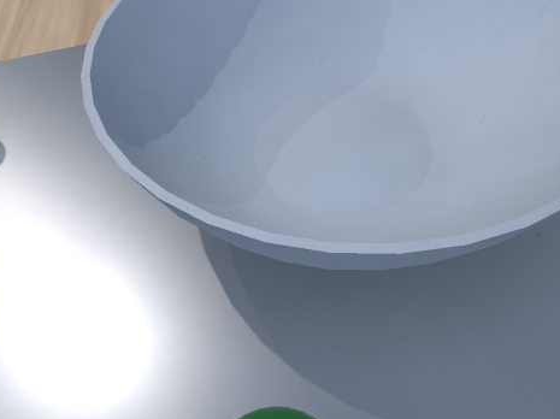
What's the distance from my viewpoint to point 479,355? Report lengths in inches.

6.5

Which is further off, point 426,323 or the bowl @ 365,94?

bowl @ 365,94

What is the depth value of point 354,93? Report lengths in inches.

9.7

Estimate how far from the lens point 52,165 is. Report lengths in inches.

9.1

Report the depth value at point 532,403. Report lengths in inches.

6.1

Please report the distance between the lens and point 1,369. Report lengths in inches.

6.7

Judging from the image, how far is the bowl @ 365,94 from point 1,369? Report lengths in inches.

7.5

Please tell me the depth of point 123,35 as seen from the camera. Report lengths in inches.

7.8

